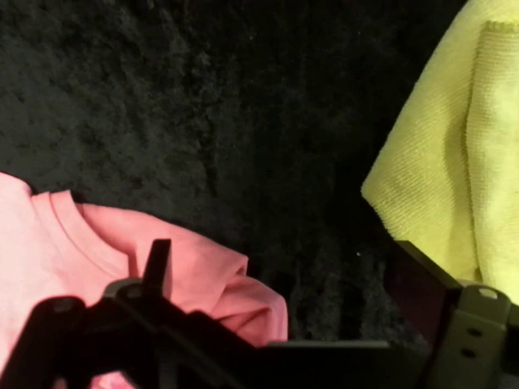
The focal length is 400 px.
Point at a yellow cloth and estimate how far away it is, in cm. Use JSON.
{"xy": [456, 190], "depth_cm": 19.7}
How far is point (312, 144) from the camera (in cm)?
21.8
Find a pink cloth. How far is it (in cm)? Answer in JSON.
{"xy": [24, 247], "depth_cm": 22.7}
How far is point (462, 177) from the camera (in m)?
0.196
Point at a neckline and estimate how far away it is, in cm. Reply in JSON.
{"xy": [78, 239], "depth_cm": 21.7}
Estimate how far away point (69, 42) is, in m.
0.218
